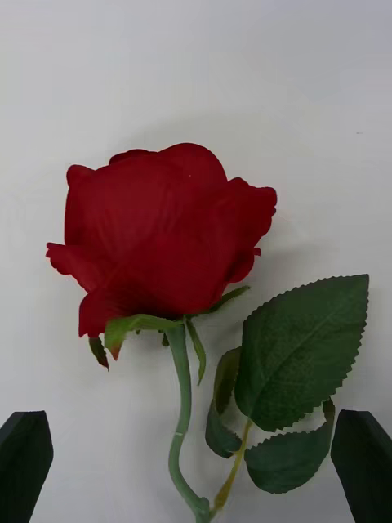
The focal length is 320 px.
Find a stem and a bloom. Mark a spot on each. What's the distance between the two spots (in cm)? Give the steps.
Stem: at (181, 392), depth ≈ 14.7 cm
Bloom: at (163, 234), depth ≈ 9.8 cm
Offset across the image ≈ 6.9 cm
Depth offset = 14.7 - 9.8 = 4.9 cm
Total distance = √(offset across the image² + depth offset²) = √(6.9² + 4.9²) = 8.5 cm
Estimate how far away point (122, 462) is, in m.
0.16
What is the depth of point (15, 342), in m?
0.17
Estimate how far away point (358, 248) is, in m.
0.15
